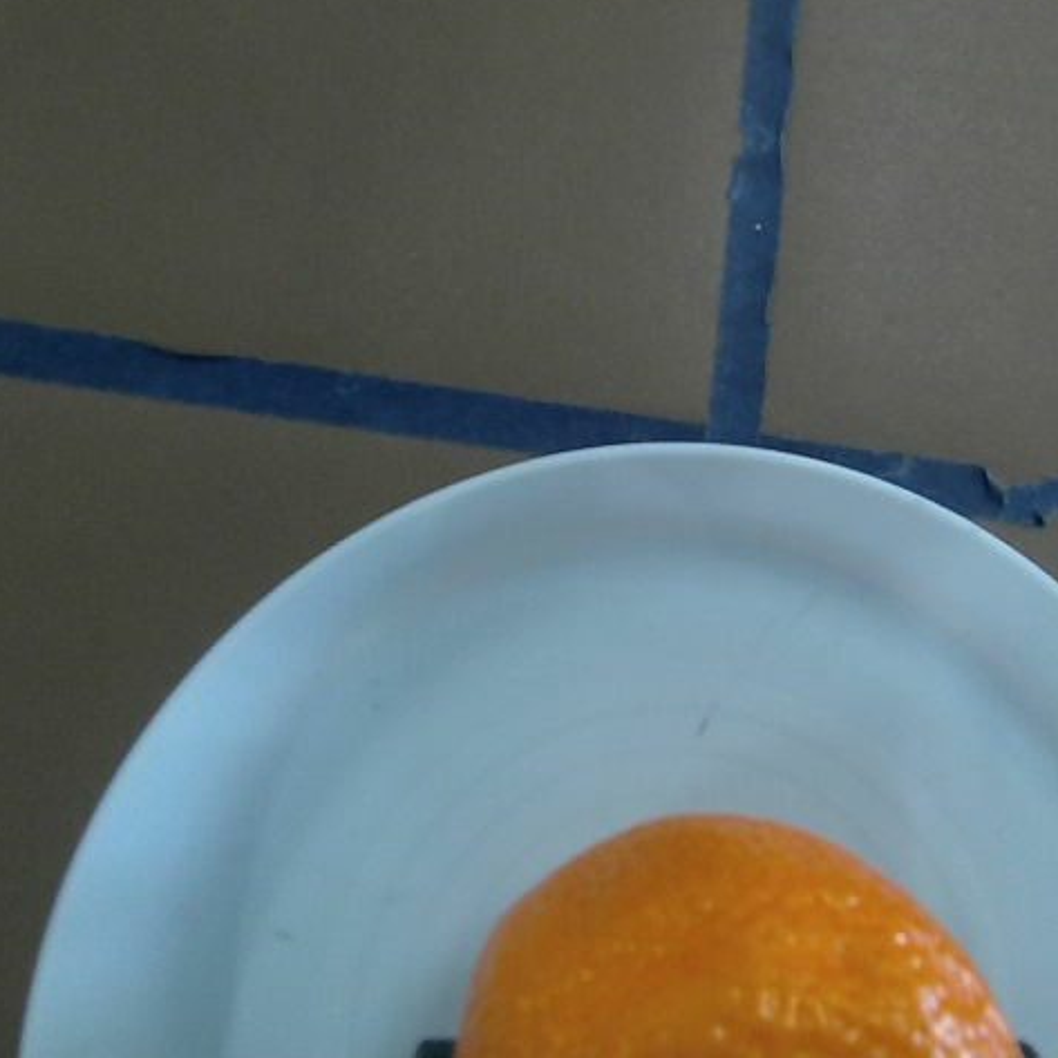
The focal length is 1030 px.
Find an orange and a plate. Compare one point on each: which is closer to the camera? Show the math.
Orange: pixel (743, 949), depth ≈ 12.9 cm
Plate: pixel (363, 701), depth ≈ 16.5 cm
Depths: 12.9 < 16.5
Closer to the camera: orange
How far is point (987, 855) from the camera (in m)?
0.174
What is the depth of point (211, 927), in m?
0.159
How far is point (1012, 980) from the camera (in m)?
0.171
